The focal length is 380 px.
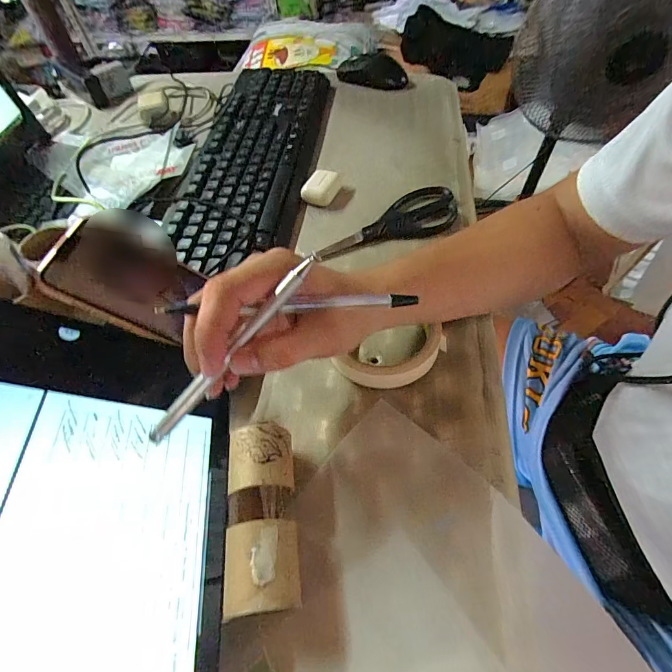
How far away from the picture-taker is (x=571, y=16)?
1.834 metres

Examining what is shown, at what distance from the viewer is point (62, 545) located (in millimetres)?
177

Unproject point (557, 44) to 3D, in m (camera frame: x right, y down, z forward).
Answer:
(1.118, -1.470, 1.910)

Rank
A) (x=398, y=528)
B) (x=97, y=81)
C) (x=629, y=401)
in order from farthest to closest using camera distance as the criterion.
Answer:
(x=97, y=81)
(x=629, y=401)
(x=398, y=528)

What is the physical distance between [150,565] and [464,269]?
0.882ft

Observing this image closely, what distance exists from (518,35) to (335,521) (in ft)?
8.371

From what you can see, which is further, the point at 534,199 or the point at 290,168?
the point at 290,168

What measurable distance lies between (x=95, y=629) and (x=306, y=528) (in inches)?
4.64

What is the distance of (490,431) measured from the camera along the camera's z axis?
27.1cm

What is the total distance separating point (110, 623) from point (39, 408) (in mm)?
110

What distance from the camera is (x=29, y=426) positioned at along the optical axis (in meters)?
0.191

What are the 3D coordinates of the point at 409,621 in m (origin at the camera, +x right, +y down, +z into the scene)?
(0.041, 0.161, 0.212)

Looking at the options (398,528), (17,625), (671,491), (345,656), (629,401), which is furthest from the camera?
(629,401)

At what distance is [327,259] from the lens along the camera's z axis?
15.49 inches

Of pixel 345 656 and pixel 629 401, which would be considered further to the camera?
pixel 629 401

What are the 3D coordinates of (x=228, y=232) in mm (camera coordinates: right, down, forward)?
(-111, -106, 390)

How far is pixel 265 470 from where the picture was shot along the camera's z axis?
9.07 inches

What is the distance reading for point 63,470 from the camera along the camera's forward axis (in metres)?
0.192

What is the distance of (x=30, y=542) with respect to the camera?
0.559 feet

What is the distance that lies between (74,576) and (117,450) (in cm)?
5.9

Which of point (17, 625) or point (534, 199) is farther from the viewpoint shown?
point (534, 199)

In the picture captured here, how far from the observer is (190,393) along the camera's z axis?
0.197 meters

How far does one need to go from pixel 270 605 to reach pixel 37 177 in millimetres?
570
